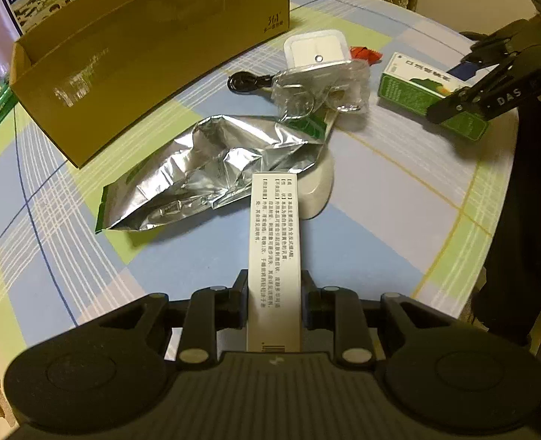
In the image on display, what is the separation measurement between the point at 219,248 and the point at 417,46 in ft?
1.28

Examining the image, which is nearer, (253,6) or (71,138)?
(71,138)

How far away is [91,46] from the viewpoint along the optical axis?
0.549 ft

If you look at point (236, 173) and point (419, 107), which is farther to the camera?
point (419, 107)

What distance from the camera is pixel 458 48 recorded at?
0.31m

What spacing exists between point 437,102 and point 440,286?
158mm

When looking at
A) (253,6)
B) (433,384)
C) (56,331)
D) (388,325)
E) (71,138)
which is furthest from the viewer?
(253,6)

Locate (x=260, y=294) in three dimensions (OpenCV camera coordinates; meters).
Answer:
(-0.005, 0.035, 0.129)

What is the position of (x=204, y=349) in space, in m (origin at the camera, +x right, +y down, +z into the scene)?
(-0.017, 0.034, 0.066)

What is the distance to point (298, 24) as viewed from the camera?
1.112ft

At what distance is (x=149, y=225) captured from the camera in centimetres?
17.9

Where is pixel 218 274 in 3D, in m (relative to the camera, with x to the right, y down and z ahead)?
(-0.036, 0.039, 0.193)

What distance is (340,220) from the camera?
0.20 m

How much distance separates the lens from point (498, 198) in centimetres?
20.1

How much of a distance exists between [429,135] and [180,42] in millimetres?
270

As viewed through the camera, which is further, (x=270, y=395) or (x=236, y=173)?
(x=236, y=173)

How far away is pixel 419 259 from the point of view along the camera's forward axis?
0.19m

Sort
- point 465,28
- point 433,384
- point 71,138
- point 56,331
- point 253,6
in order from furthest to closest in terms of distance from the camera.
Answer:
point 465,28, point 253,6, point 71,138, point 56,331, point 433,384

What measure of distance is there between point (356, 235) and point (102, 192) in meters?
0.23

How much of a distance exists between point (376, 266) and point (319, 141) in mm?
98

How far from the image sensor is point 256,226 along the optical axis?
14.3 cm

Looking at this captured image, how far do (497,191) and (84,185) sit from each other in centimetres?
41.4

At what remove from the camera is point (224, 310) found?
10.2cm
